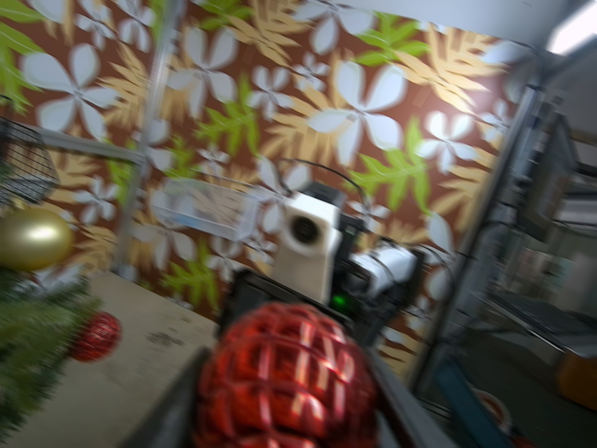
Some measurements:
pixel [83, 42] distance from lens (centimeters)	57.2
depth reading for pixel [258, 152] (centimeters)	76.7
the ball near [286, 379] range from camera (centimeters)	6.1
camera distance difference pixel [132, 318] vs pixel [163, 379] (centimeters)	13.5
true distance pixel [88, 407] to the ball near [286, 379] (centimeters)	58.2
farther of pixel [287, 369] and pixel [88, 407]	pixel [88, 407]
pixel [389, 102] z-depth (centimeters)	68.8
